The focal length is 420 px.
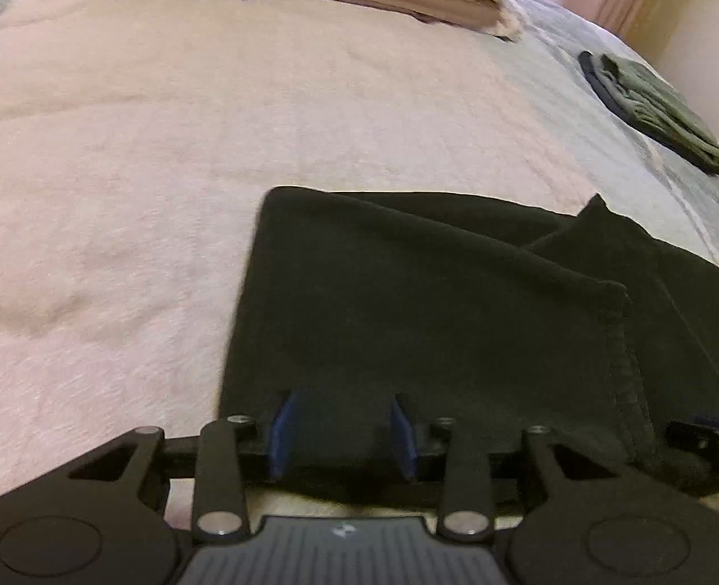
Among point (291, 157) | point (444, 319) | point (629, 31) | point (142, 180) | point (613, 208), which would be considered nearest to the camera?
point (444, 319)

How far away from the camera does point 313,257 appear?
9.36 inches

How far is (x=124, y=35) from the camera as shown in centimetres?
42.2

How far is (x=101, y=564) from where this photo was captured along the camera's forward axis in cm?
4.5

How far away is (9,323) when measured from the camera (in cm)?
19.7

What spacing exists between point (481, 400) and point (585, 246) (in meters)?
0.179

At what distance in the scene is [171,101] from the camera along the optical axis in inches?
13.94

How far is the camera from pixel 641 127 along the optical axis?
611 millimetres

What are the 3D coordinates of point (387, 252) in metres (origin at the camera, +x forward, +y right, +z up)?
(0.245, 0.016, 0.023)

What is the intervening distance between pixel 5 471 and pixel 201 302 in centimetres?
14.8

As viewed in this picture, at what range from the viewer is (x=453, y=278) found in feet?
0.799

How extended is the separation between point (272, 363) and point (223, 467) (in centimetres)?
11.7

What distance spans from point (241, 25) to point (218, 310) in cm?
45.1

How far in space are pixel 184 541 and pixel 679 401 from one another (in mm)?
307

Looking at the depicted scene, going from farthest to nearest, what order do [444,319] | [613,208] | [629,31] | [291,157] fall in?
[629,31] → [613,208] → [291,157] → [444,319]

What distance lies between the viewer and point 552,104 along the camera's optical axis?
0.537 m

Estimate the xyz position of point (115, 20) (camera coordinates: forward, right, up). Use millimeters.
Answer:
(445, -339, 393)

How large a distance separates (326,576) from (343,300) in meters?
0.177

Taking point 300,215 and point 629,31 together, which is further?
point 629,31

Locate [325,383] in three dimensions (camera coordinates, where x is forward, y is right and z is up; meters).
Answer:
(0.194, -0.015, -0.042)

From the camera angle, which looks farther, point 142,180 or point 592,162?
point 592,162

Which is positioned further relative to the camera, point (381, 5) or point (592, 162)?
point (381, 5)

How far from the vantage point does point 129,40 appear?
16.35 inches
